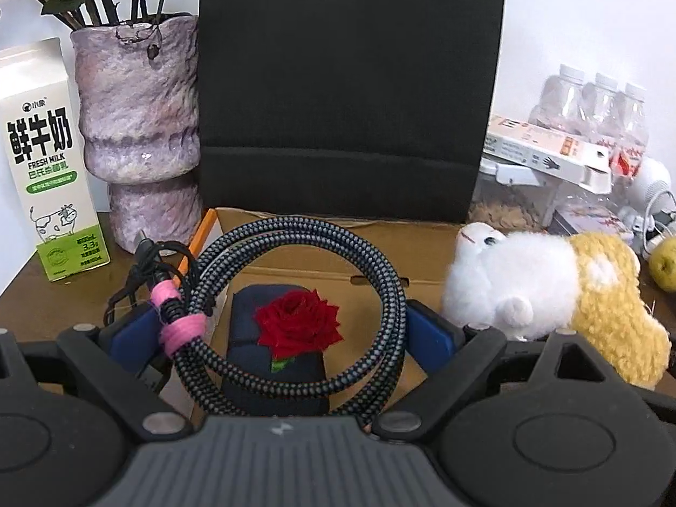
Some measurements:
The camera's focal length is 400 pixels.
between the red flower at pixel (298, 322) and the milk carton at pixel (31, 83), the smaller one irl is the red flower.
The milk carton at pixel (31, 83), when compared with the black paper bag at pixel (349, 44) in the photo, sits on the left.
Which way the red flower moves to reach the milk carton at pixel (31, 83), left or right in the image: left.
